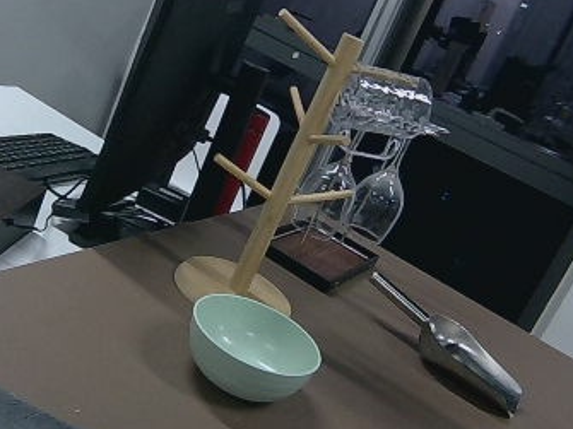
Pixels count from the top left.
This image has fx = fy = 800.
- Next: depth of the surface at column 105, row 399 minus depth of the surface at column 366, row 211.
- around -0.56 m
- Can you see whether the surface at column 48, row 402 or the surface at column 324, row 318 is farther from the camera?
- the surface at column 324, row 318
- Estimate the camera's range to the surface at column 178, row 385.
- around 0.74 m
